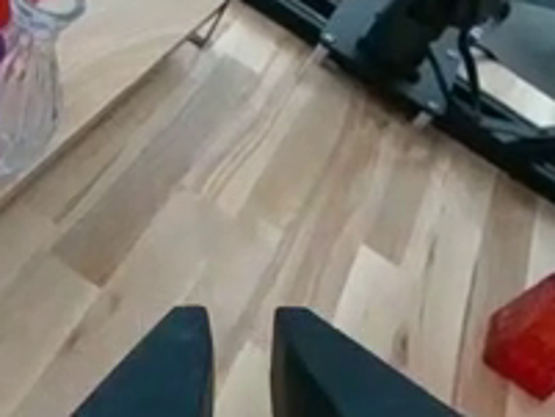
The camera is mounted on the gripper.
point 462,307 distance to camera (m): 0.670
3D dist point 236,98 to point 111,156 (m): 0.147
camera-to-point 523,274 distance (m): 0.734
distance from camera to point 476,109 (m): 0.828
distance point 321,172 to point 443,219 (m): 0.110
